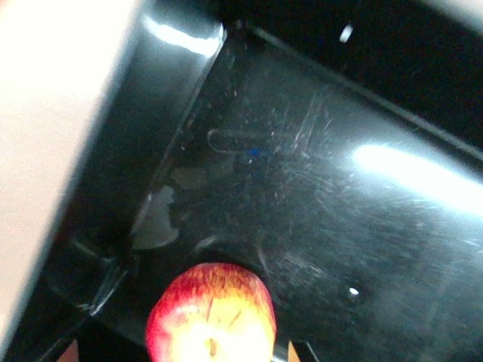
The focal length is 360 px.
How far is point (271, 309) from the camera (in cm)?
20.2
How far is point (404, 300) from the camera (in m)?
0.23
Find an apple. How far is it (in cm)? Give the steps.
Location: (210, 328)
Edges: (146, 331), (275, 331)
Apparent size = 275 - 146 = 129 px
Actual size ≈ 7.0 cm
Distance = focal length · actual size / apparent size = 360 · 7.0 / 129 = 19.5 cm
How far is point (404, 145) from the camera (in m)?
0.21
